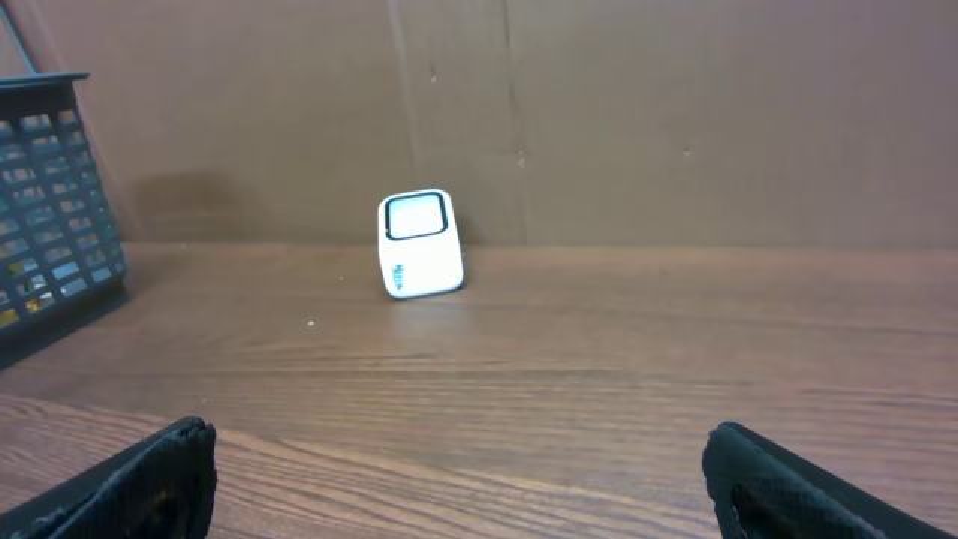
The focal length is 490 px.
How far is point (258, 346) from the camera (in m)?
0.501
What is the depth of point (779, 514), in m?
0.074
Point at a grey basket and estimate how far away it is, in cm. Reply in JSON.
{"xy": [62, 253], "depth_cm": 55.3}
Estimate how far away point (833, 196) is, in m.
0.516
